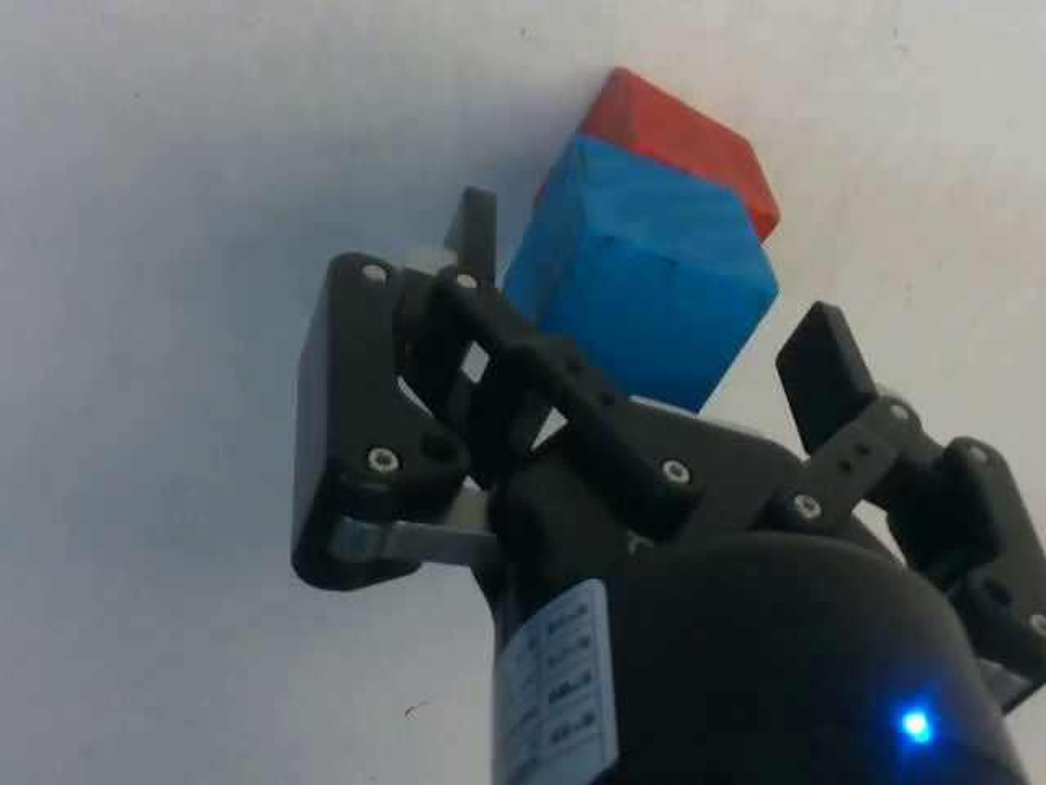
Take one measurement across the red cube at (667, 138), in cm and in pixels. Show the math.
Actual size ≈ 6.1 cm
Edge pixels: (598, 97), (775, 202)
Size in pixels = √((775 − 598)² + (202 − 97)²) = 206 px
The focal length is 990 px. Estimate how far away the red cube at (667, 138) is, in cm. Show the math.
Distance = focal length × actual size ÷ size in pixels = 990 × 6.1 ÷ 206 = 29.3 cm
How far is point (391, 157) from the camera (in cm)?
30.9
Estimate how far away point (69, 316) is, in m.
0.34
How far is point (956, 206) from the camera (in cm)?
32.9
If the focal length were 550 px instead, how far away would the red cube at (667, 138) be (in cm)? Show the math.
Distance = focal length × actual size ÷ size in pixels = 550 × 6.1 ÷ 206 = 16.3 cm
